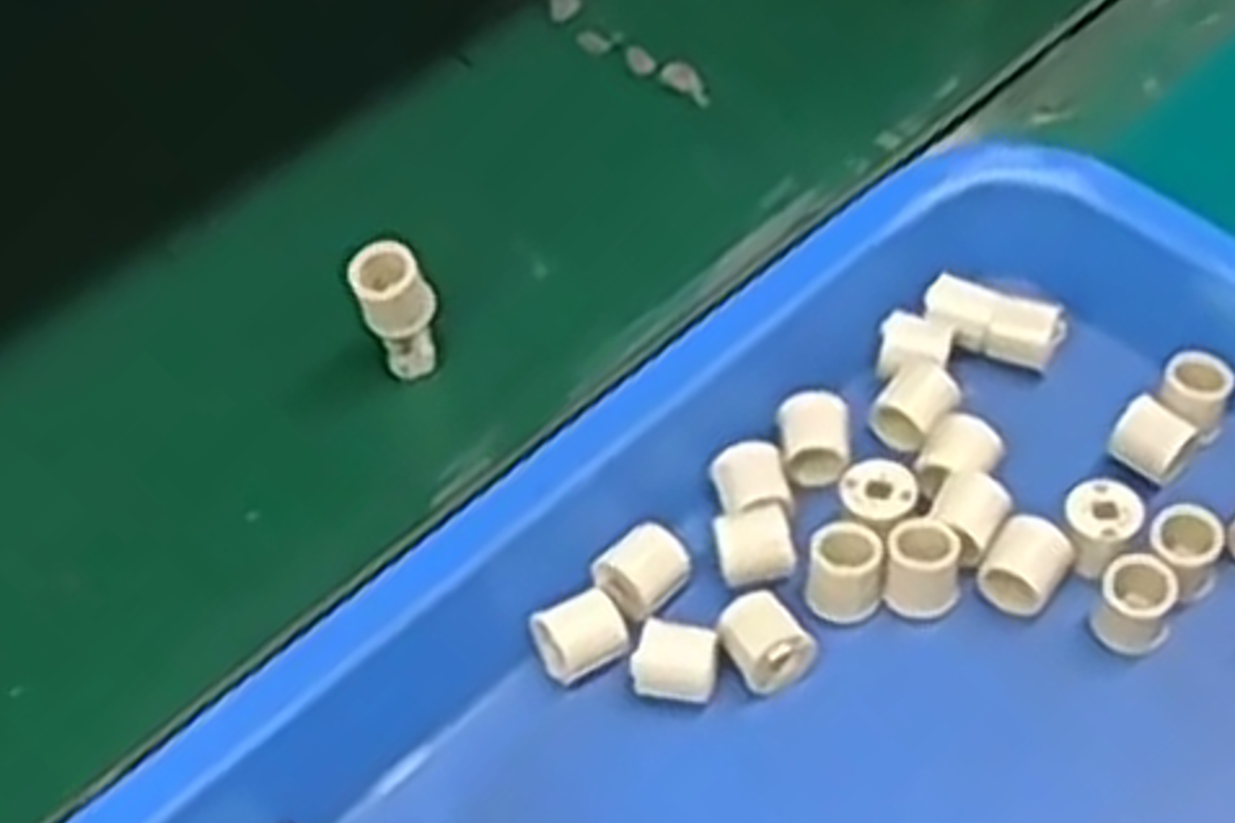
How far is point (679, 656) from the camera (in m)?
0.471
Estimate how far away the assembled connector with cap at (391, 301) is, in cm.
54.1
